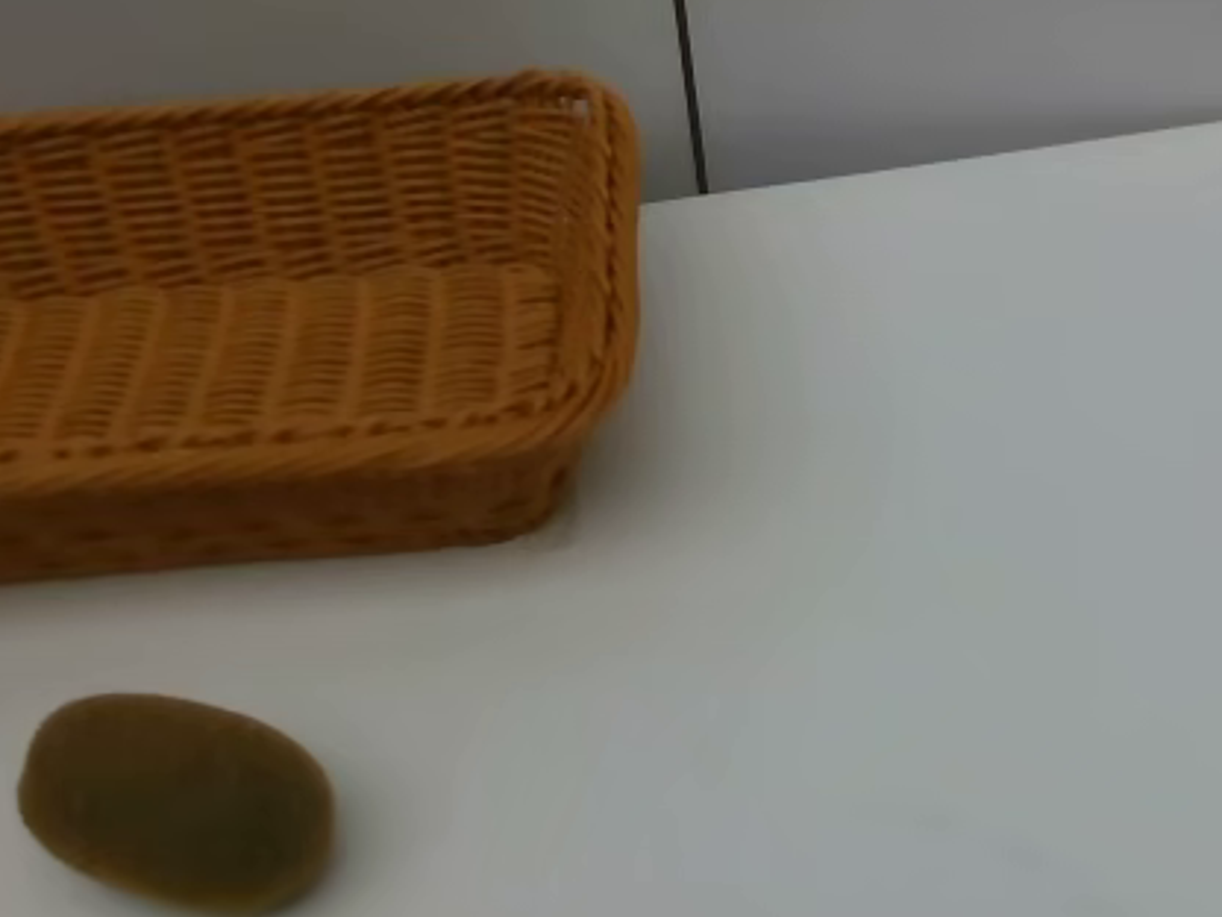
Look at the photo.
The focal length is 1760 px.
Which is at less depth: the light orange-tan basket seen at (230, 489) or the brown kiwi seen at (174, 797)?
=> brown kiwi
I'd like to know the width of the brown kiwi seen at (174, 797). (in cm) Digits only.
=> 4.9
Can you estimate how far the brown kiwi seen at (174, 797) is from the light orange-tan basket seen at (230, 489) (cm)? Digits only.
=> 10.9
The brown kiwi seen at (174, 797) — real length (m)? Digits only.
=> 0.076
